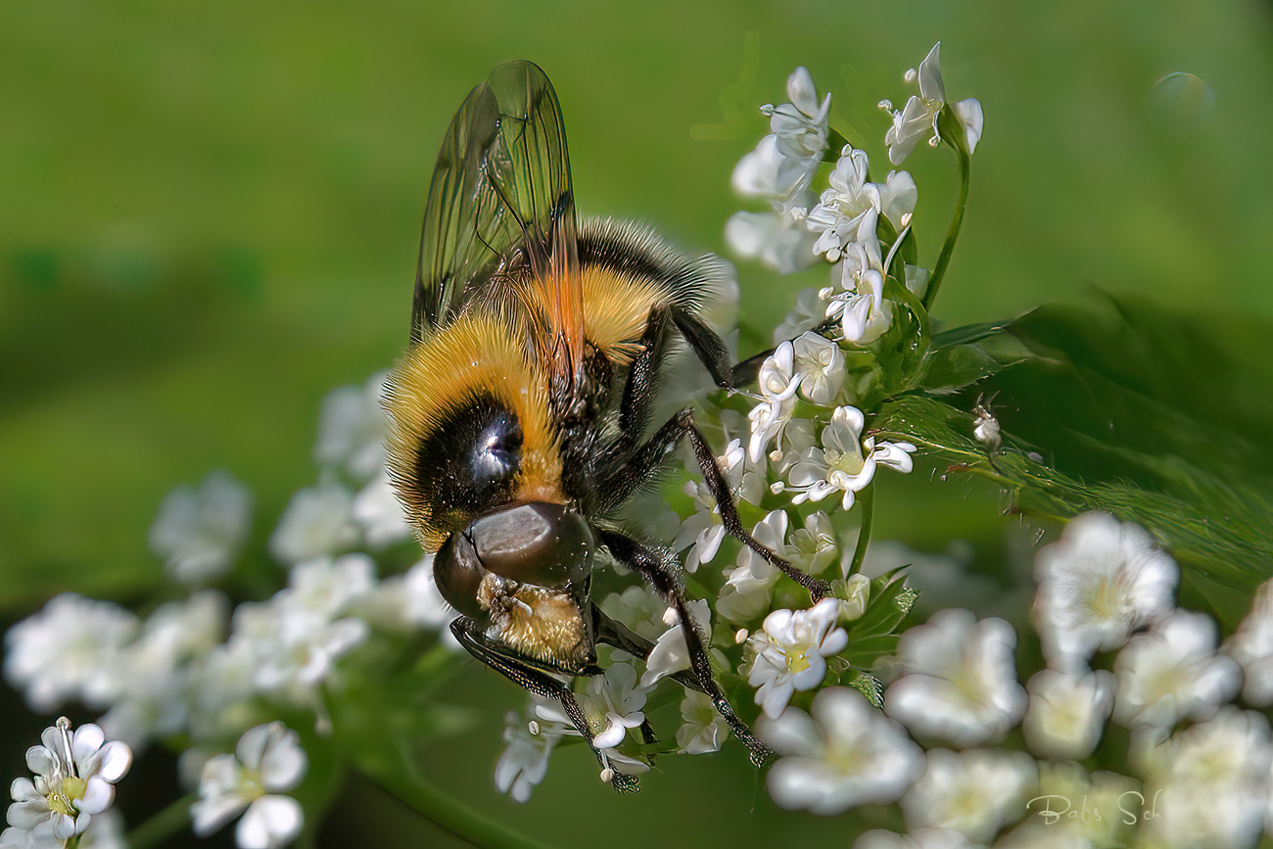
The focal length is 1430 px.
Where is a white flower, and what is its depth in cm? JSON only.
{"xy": [838, 755], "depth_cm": 3.3}
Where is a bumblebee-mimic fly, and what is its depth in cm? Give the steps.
Position in the image: (543, 398)
Edge pixels: (503, 67), (615, 784)
Apparent span = √((615 − 503)² + (784 − 67)²) = 726 px
Real span ≈ 2.0 cm
Distance = focal length × real span ÷ apparent span = 1430 × 2.0 ÷ 726 = 3.9 cm
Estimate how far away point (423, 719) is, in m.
0.05
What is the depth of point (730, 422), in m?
0.04
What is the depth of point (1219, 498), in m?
0.03
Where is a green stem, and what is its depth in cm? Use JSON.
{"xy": [953, 228], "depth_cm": 3.6}
